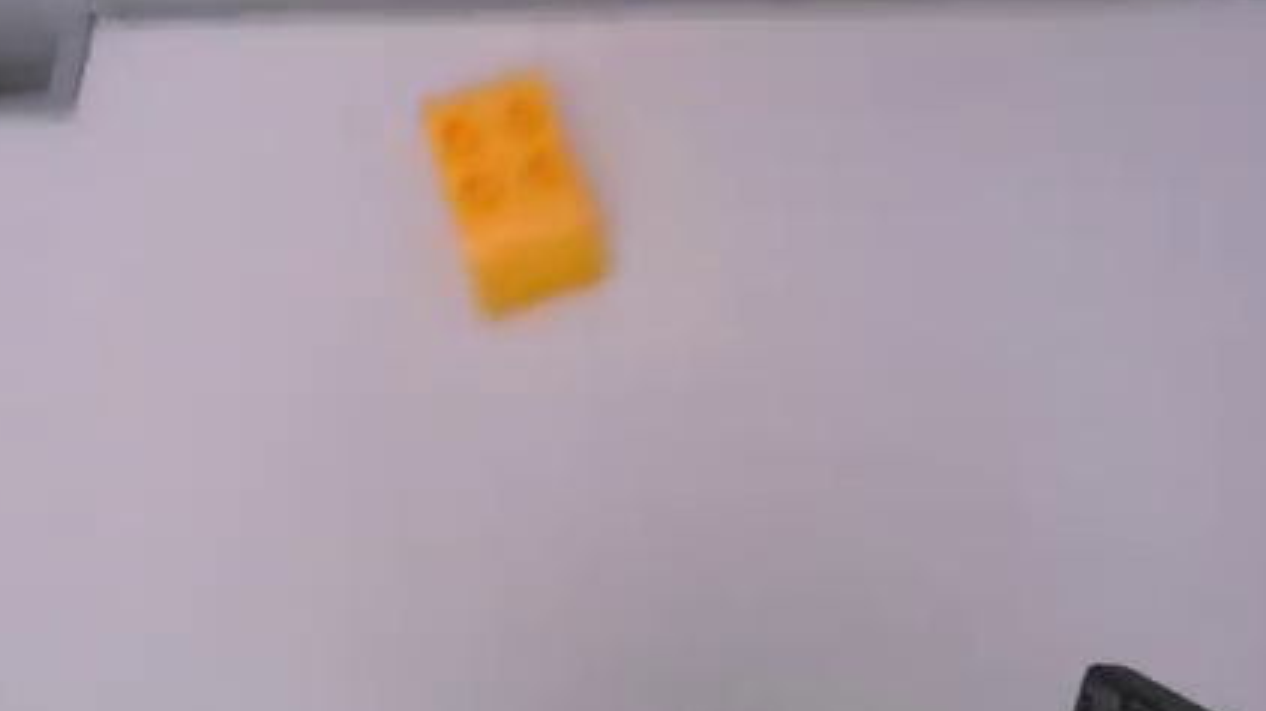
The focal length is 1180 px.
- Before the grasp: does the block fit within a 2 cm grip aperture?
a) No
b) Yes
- a
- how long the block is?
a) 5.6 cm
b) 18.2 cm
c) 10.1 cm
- a
